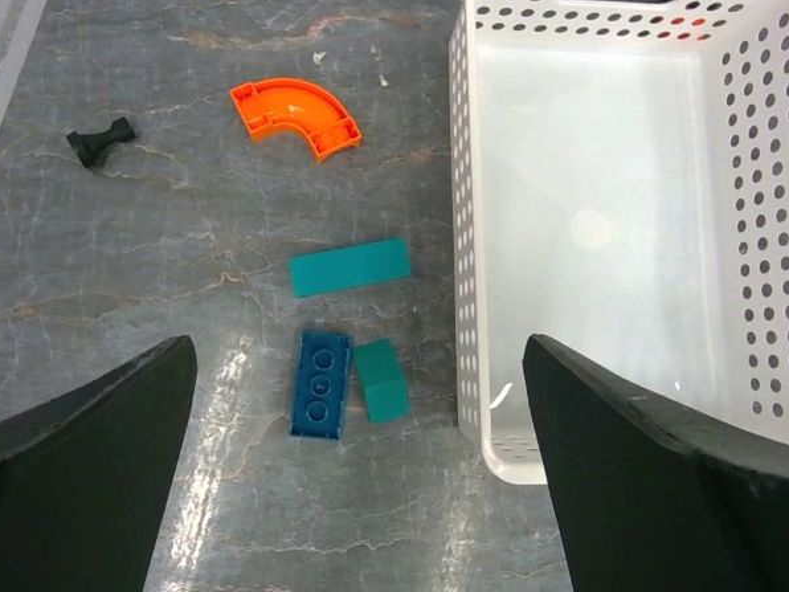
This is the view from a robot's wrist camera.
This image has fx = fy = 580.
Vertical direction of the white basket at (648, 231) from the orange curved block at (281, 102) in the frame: down
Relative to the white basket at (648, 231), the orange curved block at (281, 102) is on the left in the image.
